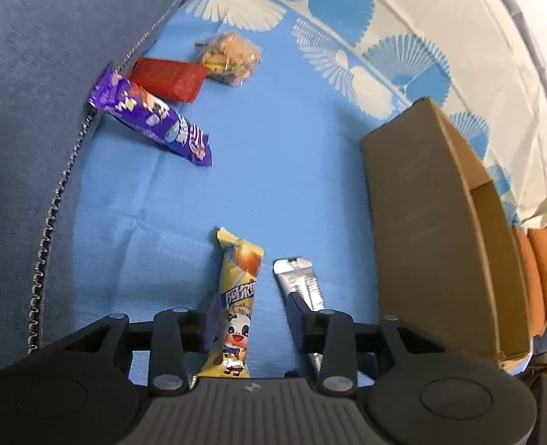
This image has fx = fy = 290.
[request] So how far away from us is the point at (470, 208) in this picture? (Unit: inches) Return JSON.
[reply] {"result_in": 9.3}
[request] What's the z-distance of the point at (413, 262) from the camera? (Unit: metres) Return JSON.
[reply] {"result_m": 0.279}
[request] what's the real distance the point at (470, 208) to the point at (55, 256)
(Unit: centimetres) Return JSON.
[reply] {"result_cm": 33.3}
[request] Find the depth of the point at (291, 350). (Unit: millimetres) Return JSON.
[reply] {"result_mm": 214}
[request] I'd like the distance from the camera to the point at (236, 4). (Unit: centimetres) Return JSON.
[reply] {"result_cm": 38.4}
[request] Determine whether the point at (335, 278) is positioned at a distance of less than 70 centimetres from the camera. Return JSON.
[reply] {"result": true}
